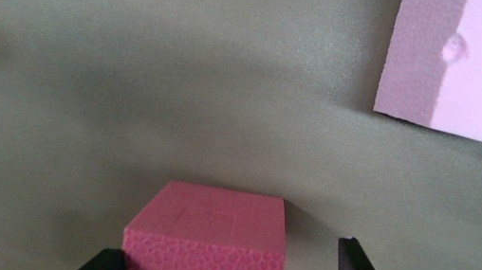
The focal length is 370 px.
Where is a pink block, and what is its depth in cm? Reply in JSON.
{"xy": [203, 246], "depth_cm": 12.9}
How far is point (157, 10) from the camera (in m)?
0.181
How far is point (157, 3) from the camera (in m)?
0.180
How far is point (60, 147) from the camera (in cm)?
18.9
